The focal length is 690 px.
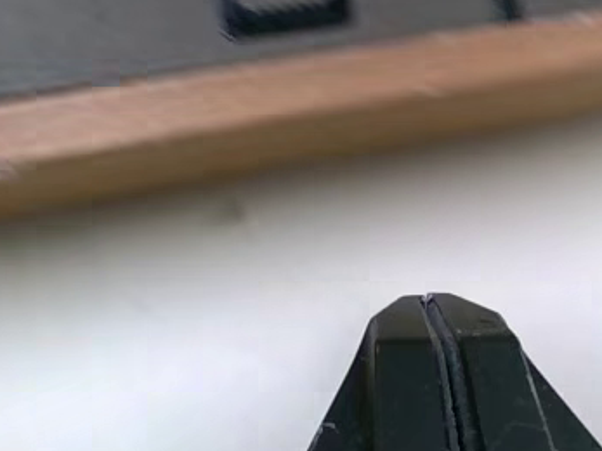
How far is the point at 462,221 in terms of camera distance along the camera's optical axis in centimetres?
11.1

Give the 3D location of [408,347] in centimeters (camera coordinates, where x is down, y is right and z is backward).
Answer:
(1.3, 1.2, -7.3)

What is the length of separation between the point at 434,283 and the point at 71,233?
57mm

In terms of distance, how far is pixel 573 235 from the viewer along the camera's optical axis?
0.363ft

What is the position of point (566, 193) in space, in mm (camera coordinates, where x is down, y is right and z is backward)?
(-5, 45, -114)

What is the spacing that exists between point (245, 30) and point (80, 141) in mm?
29

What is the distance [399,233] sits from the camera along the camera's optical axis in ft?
0.361

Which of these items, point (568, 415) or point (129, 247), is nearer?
point (568, 415)

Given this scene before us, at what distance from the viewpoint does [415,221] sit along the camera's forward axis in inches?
4.37

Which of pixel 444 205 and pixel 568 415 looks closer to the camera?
pixel 568 415

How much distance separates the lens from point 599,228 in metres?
0.111

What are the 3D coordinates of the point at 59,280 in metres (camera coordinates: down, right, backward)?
(0.008, -0.037, -0.107)

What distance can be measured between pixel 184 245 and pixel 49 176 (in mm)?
22

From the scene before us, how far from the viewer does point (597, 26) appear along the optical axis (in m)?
0.105

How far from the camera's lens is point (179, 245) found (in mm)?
109

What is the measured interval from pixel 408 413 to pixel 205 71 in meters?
0.059

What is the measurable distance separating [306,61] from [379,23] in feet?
0.045

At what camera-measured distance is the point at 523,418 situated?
64mm

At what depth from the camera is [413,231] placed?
11.0cm
